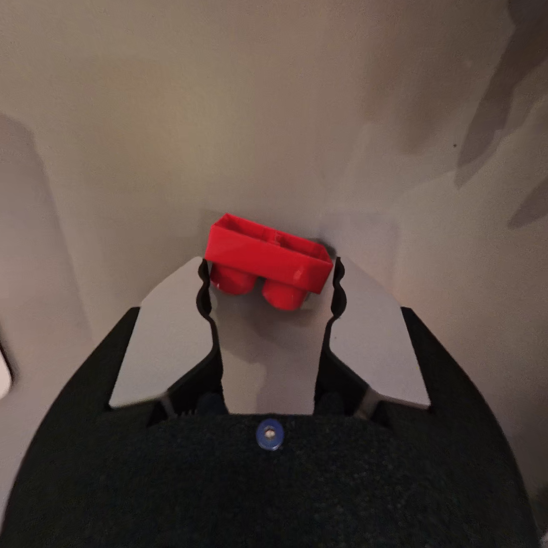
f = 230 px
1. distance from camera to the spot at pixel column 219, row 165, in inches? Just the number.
5.1
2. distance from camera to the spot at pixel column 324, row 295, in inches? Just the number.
6.2
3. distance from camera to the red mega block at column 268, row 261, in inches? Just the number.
4.5
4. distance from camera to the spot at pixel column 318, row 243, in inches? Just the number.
5.7
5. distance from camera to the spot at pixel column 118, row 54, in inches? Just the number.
4.5
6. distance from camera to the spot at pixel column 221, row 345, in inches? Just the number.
6.6
